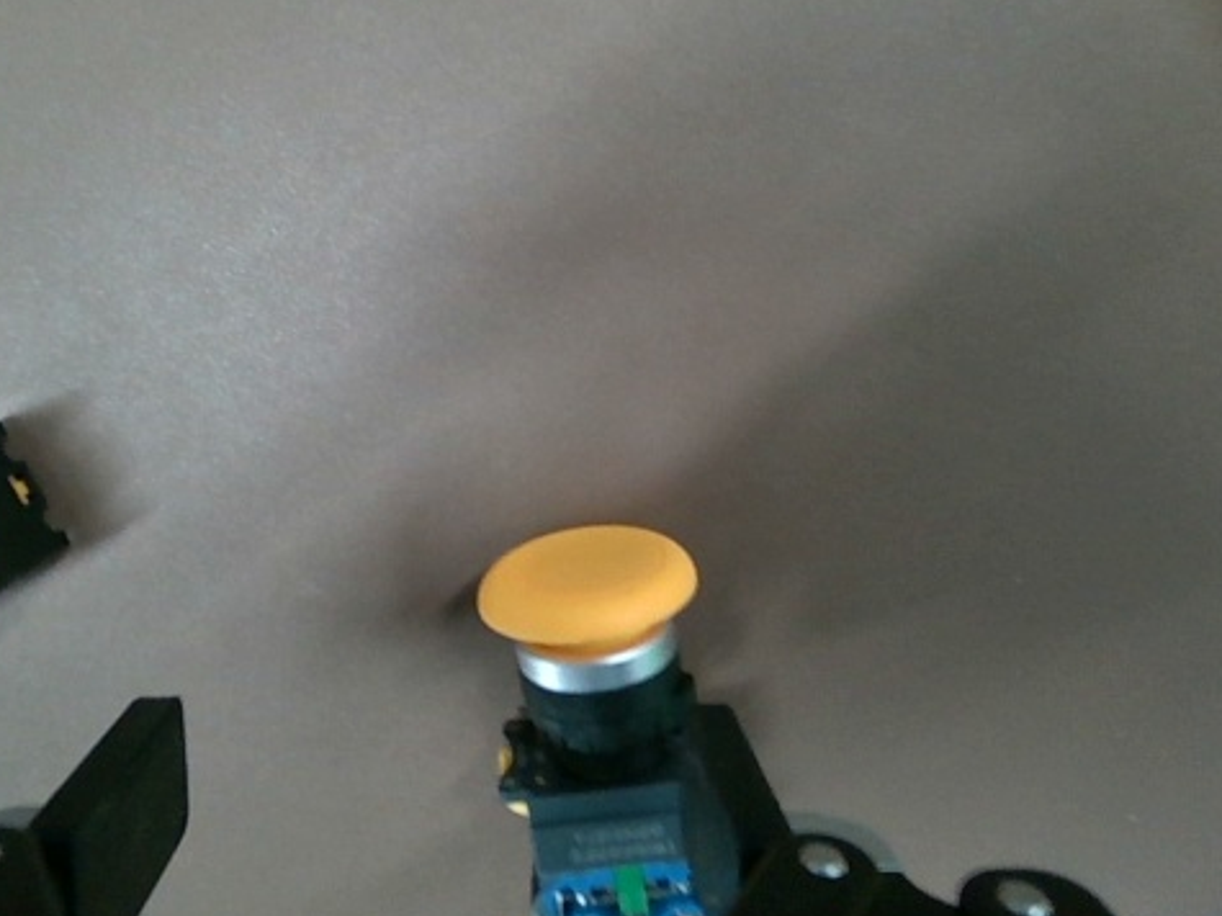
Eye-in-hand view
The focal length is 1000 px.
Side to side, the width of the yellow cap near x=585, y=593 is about 4 centimetres.
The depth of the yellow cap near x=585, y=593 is 17 centimetres.
